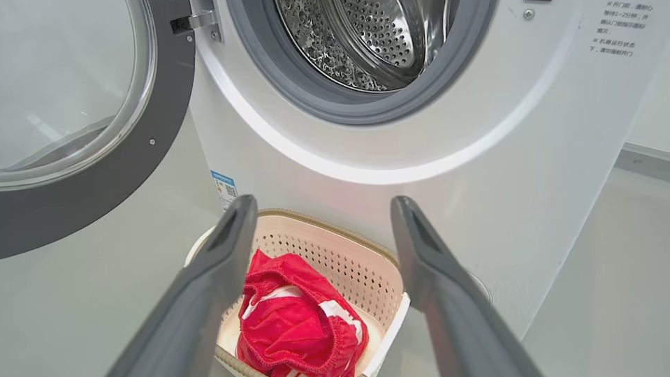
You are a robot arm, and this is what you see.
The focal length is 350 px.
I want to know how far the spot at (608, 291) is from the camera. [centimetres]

It's roughly 57.2cm from the lens.

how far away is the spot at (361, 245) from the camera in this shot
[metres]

It's roughly 0.480m from the lens.

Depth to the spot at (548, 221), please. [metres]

About 0.351m from the camera.

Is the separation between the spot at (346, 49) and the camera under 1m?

Yes.

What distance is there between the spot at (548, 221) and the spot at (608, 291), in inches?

Estimated: 13.4in.

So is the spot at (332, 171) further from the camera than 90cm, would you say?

No.

